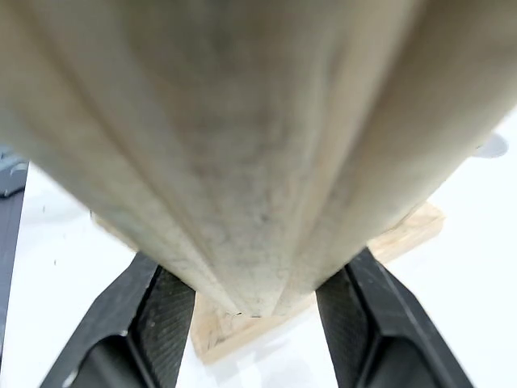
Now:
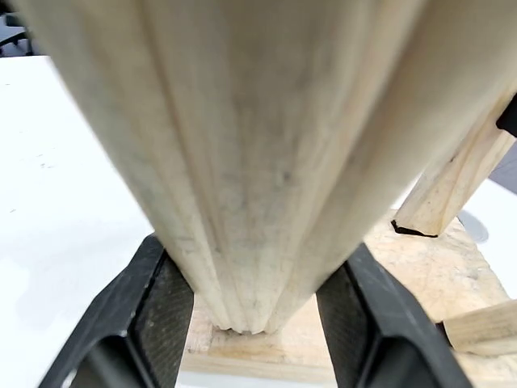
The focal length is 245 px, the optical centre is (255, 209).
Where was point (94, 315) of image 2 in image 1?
on the gripper
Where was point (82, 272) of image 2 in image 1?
hidden
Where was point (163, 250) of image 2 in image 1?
on the gripper
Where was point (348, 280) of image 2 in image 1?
on the gripper
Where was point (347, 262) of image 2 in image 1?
on the gripper
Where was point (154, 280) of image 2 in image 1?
on the gripper
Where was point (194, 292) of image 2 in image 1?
on the gripper
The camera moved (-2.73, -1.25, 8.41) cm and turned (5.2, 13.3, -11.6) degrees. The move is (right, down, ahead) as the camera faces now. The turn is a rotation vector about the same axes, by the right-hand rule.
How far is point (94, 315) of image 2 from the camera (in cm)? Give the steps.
In image 1: it moves with the camera, so can't triangulate
Depth ≈ 5.6 cm
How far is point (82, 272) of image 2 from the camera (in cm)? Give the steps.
In image 1: hidden, so can't triangulate
Depth ≈ 18.0 cm
